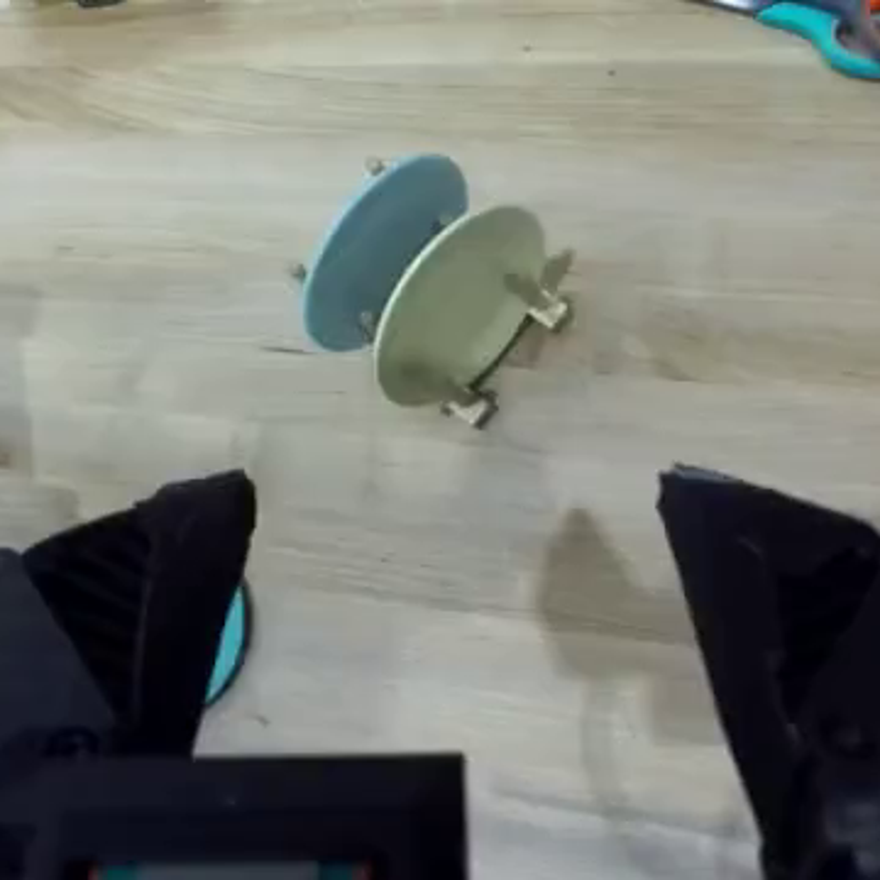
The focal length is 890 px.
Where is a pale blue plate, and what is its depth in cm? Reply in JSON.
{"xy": [382, 238], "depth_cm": 42.4}
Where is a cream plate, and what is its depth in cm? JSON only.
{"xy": [458, 299], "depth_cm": 43.5}
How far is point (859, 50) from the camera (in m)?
0.47
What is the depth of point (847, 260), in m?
0.47
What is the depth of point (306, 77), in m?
0.56
